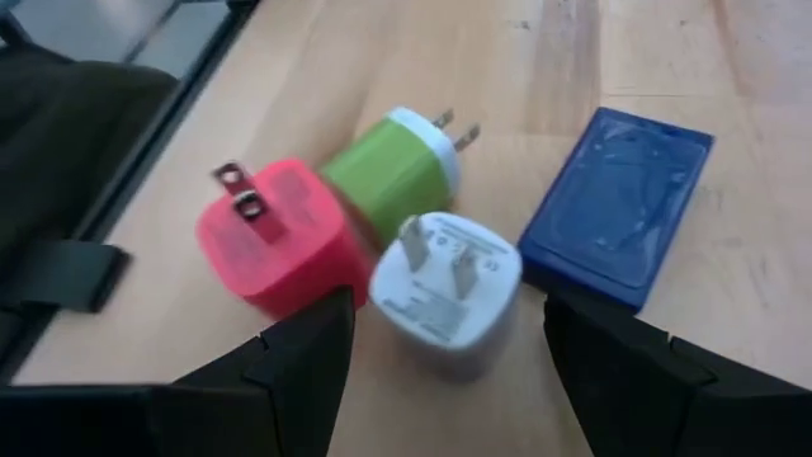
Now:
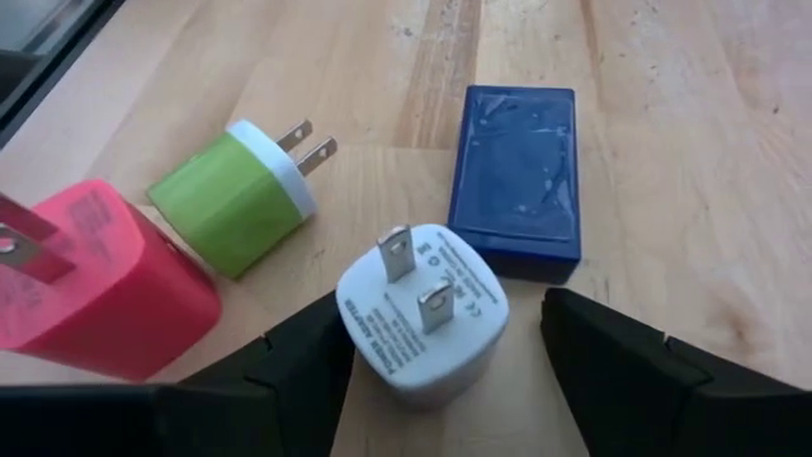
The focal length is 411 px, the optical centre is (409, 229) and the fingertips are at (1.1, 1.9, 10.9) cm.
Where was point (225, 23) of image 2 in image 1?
[346, 23]
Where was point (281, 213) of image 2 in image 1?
[435, 189]
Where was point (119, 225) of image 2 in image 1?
[318, 198]
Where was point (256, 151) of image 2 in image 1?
[417, 132]
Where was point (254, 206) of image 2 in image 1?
[418, 181]
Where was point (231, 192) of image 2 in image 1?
[399, 168]
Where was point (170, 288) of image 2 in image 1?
[352, 256]
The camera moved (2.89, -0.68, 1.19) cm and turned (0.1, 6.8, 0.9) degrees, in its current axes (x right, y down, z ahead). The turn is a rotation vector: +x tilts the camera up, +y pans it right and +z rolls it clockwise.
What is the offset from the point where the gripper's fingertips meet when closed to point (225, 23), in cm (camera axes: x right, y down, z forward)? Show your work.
Match in image 1: (346, 23)
Lens distortion: small
With the camera's turn undone = (346, 23) rotated by (-0.1, -6.8, -0.9) degrees = (292, 20)
Shift in x = 292 - 225 = 67 px
Pixels from centre = 292 - 409 = -117 px
Depth = (focal length · move right - pixels from centre · move ahead) / shift = (411 · 2.89 - (-117) · 1.19) / 67 = (1187.79 - (-139.23)) / 67 = 1327.02 / 67 = 19.8 cm
Right of the camera ≈ -9.0 cm
Down from the camera ≈ -10.0 cm
From the fingertips = (right, down, depth) - fingertips = (-9.0, -10.0, 19.8) - (1.1, 1.9, 10.9) = (-10.1, -11.9, 8.9) cm
Between the fingers? no
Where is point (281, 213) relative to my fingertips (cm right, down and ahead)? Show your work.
Match in image 1: (435, 189)
Lens distortion: small
With the camera's turn undone = (435, 189) rotated by (-0.1, -6.8, -0.9) degrees = (386, 190)
Shift in x = 386 - 281 = 105 px
Pixels from centre = 386 - 409 = -23 px
Depth = (focal length · move right - pixels from centre · move ahead) / shift = (411 · 2.89 - (-23) · 1.19) / 105 = (1187.79 - (-27.37)) / 105 = 1215.16 / 105 = 11.6 cm
Right of the camera = (x - centre x) · depth / focal length = (281 - 409) · 11.6 / 411 = -3.6 cm
Down from the camera = (y - centre y) · depth / focal length = (213 - 229) · 11.6 / 411 = -0.5 cm
From the fingertips = (right, down, depth) - fingertips = (-3.6, -0.5, 11.6) - (1.1, 1.9, 10.9) = (-4.7, -2.4, 0.7) cm
Between the fingers? no
